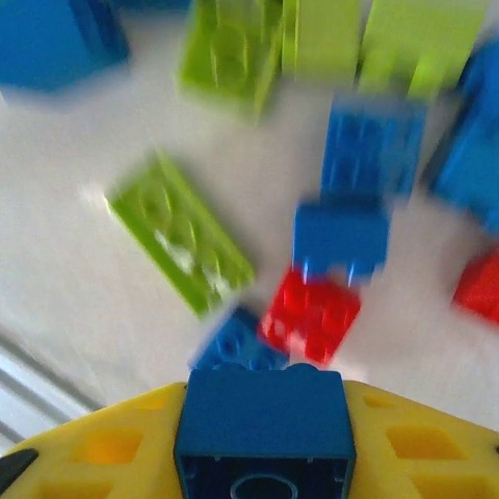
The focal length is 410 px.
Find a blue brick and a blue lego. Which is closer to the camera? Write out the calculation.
Blue brick: pixel (44, 46), depth ≈ 14.0 cm
Blue lego: pixel (267, 434), depth ≈ 6.8 cm
Compare the depths: 6.8 < 14.0
Answer: blue lego
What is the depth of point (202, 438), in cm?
6.8
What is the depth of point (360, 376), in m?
0.180
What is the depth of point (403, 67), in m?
0.126
